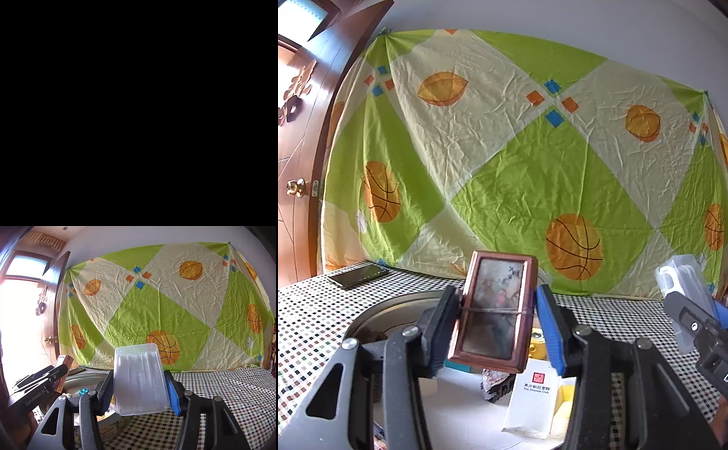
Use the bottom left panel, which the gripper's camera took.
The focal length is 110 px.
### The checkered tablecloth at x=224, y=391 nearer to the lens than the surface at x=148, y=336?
Yep

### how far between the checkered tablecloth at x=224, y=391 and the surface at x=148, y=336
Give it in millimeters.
392 mm

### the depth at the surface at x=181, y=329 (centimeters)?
43.3 cm

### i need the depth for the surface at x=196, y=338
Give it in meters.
0.419 m

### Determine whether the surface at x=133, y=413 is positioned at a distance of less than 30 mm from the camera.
Nope

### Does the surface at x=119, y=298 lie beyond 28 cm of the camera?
Yep

